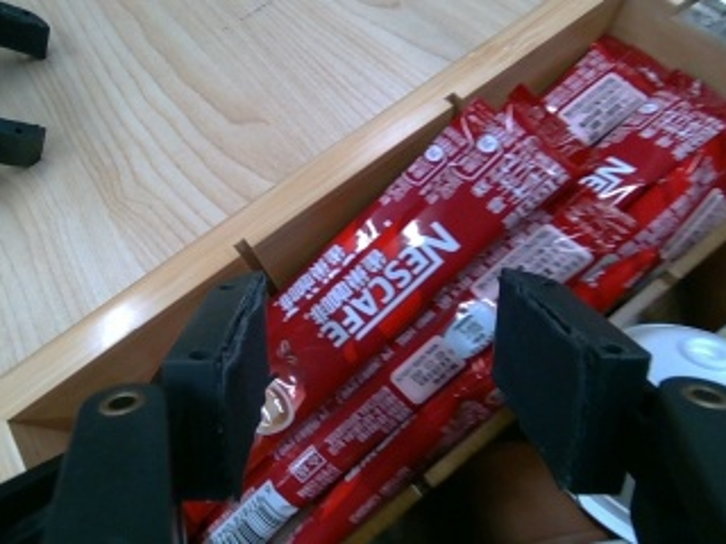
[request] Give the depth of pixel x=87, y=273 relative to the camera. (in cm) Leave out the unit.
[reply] 21.0
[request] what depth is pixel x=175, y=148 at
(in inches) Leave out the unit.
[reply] 9.2
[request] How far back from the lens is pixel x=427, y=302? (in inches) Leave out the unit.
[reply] 4.7
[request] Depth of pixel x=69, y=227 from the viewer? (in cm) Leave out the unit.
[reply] 22.1
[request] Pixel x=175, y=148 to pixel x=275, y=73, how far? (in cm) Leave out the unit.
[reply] 6.3
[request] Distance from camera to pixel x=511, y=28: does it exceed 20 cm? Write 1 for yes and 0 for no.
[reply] 0
